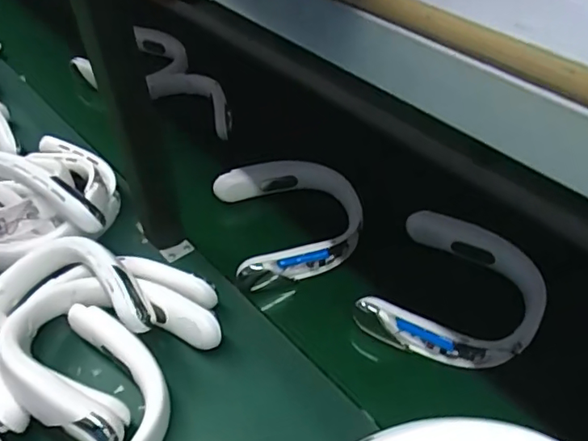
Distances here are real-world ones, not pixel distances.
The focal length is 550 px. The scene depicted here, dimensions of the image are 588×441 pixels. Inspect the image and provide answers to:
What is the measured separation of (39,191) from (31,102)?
598mm

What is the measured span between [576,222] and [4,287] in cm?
78.0

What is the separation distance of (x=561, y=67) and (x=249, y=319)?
20.82 inches

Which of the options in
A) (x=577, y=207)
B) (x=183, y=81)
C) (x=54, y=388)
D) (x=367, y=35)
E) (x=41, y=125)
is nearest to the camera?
(x=367, y=35)

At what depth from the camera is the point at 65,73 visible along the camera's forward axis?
1.155 m

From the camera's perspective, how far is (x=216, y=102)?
98.1 cm

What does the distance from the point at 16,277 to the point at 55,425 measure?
0.756 ft

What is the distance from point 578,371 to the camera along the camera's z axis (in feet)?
2.773

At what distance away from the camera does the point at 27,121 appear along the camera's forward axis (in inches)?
46.93

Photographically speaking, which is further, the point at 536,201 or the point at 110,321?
the point at 536,201

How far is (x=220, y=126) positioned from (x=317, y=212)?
0.239 meters

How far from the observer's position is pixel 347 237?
2.448ft

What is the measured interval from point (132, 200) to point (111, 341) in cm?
32.2

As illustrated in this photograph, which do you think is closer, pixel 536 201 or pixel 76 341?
pixel 76 341

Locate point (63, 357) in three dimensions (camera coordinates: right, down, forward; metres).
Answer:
(-0.277, 0.165, 0.657)

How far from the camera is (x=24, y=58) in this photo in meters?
1.188

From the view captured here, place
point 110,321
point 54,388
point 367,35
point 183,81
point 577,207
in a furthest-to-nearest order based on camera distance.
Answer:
point 183,81 > point 577,207 > point 110,321 > point 54,388 > point 367,35

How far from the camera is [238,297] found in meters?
0.718

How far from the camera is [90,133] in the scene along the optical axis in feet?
3.910

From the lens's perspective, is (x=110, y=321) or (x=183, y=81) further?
(x=183, y=81)

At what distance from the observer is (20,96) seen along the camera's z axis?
1.195 metres

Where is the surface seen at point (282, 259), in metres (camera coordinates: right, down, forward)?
(-0.015, 0.051, 0.714)

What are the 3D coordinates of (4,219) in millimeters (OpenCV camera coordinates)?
(-375, -2, 707)
